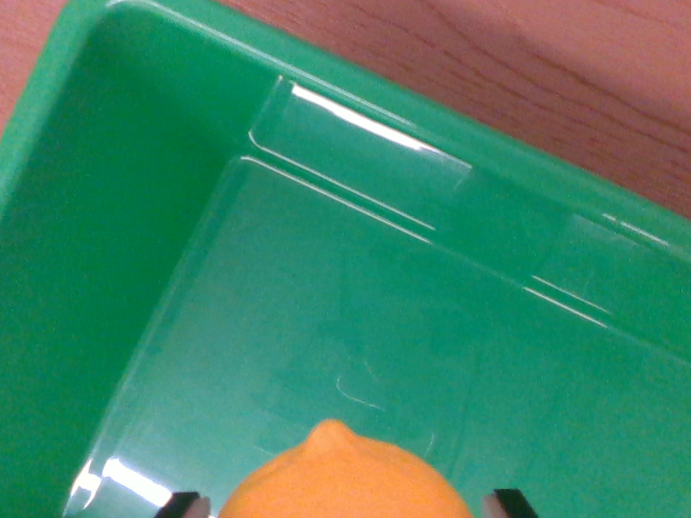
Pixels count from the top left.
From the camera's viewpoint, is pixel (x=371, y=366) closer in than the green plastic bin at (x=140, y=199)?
no
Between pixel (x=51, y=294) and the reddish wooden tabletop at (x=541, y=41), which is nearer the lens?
pixel (x=51, y=294)
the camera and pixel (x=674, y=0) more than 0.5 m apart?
no
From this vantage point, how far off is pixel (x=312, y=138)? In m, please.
0.313
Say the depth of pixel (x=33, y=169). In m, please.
0.230
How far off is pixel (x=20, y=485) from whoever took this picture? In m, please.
0.314
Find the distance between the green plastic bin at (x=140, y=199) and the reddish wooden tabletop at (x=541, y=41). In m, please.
0.192
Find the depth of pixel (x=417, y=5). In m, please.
0.344
